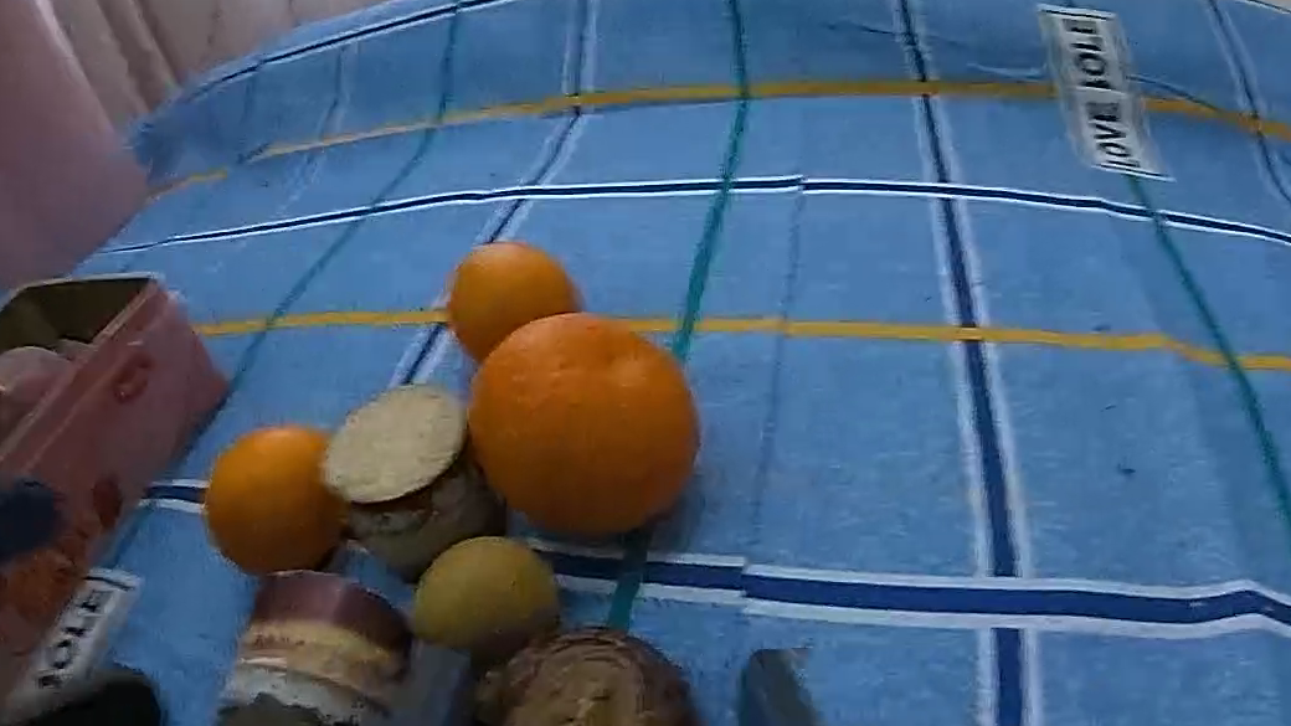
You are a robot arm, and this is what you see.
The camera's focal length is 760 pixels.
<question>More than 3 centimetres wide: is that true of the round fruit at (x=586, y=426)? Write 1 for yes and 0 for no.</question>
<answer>1</answer>
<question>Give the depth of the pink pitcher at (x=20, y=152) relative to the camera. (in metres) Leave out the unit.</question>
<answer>0.354</answer>
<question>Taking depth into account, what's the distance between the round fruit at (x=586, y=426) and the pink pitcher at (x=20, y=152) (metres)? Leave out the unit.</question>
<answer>0.470</answer>
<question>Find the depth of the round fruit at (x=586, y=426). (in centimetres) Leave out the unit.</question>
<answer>14.3</answer>
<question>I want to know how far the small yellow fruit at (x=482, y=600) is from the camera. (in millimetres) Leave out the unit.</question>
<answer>136</answer>
